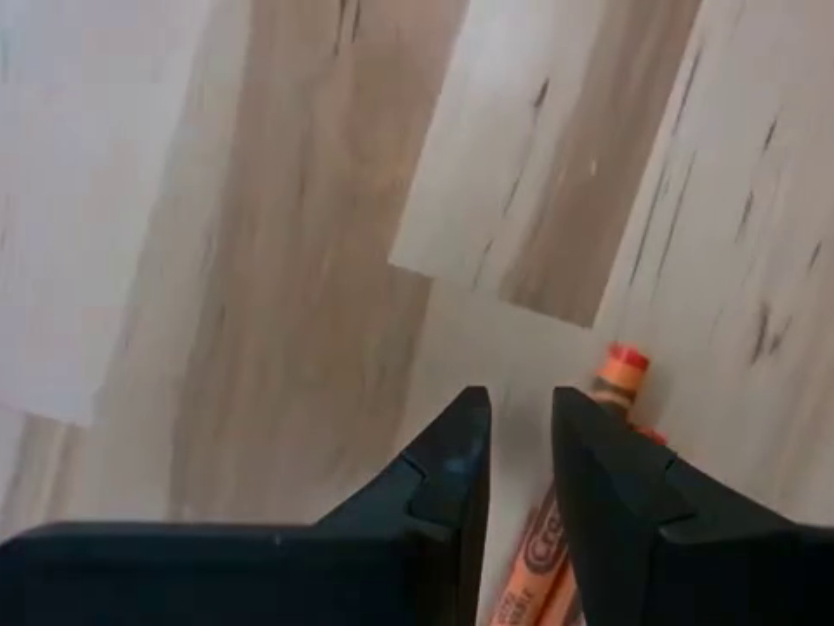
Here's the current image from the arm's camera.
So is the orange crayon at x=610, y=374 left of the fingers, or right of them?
Right, that's it.

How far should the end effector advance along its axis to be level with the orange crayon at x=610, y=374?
That'd be 0.9 cm.

